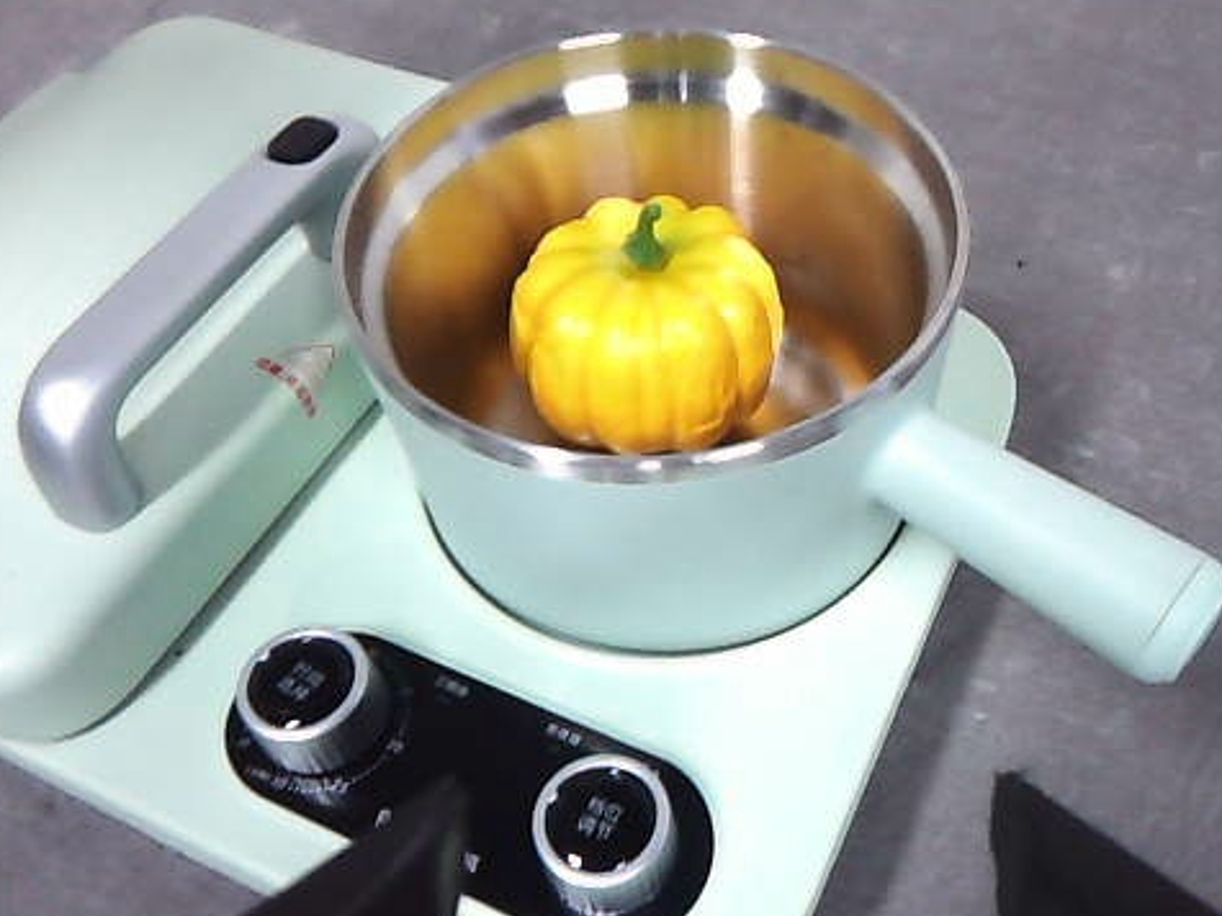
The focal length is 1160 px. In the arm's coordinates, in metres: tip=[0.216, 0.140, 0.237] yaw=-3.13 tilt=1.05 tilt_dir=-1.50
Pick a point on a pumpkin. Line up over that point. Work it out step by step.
Pumpkin: pixel (647, 328)
Where the gripper would land: below the image
Offset right in the image ≈ -0.031 m
Offset up in the image ≈ 0.190 m
Image right, in the arm's axes = (cos(yaw), sin(yaw)) = (cos(-3.13), sin(-3.13)) = (-1.000, -0.012)
Image up, in the arm's axes = (-sin(yaw), cos(yaw)) = (0.012, -1.000)
Move = offset right × image right + offset up × image up = -0.031 × (-1.000, -0.012) + 0.190 × (0.012, -1.000) = (0.033, -0.190) m
Target = tip + move = (0.216, 0.140) + (0.033, -0.190) = (0.249, -0.050) m
Length of the move = √(0.033² + (-0.190)²) = 0.193 m
Lined up to begin with (within 0.02 m)? 0.193 ≥ 0.02, so no
